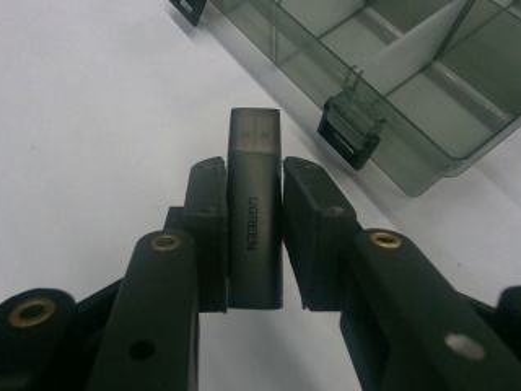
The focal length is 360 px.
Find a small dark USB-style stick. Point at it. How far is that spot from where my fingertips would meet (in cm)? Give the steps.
Where the fingertips would meet: at (257, 215), depth ≈ 11.2 cm
Small dark USB-style stick: at (254, 165), depth ≈ 10.4 cm
Forward = object depth - fingertip depth = 10.4 - 11.2 = -0.8 cm
Right of the fingertips ≈ -0.1 cm
Down from the fingertips ≈ -1.5 cm
Distance = √(forward² + right² + down²) = √((-0.8)² + (-0.1)² + (-1.5)²) = 1.7 cm
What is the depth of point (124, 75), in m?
0.195
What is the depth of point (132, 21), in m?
0.209
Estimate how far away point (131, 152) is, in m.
0.178
